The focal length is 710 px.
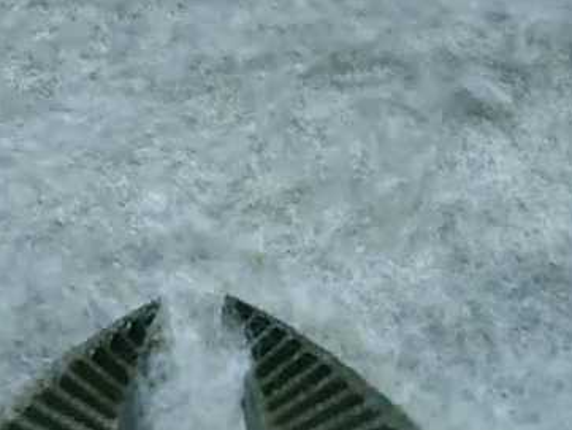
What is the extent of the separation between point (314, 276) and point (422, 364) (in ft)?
0.101

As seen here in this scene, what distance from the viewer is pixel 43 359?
0.530ft

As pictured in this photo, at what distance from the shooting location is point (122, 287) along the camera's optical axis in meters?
0.169

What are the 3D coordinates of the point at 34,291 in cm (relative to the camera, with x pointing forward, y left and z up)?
(16.8, 6.1, -1.8)

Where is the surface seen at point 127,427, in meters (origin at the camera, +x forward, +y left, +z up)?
(0.103, 0.023, -0.031)

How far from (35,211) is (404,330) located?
0.095 metres

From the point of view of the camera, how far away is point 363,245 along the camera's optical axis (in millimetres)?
176

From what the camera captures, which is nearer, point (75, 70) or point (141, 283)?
point (141, 283)

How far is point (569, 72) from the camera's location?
0.197m

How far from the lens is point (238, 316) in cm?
12.4

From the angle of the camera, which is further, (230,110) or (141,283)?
(230,110)

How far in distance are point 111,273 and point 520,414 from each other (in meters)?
0.097

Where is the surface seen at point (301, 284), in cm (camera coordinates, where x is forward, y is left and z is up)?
(17.1, -0.4, -1.7)

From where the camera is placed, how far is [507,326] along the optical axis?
16.9cm

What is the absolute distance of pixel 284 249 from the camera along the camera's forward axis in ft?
0.573

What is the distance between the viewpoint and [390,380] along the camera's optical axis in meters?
0.163

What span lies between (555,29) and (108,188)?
5.04 inches

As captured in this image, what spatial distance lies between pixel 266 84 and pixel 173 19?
0.036m

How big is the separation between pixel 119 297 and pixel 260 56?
78mm

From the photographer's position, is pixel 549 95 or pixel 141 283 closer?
pixel 141 283

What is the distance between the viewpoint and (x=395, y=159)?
0.186m
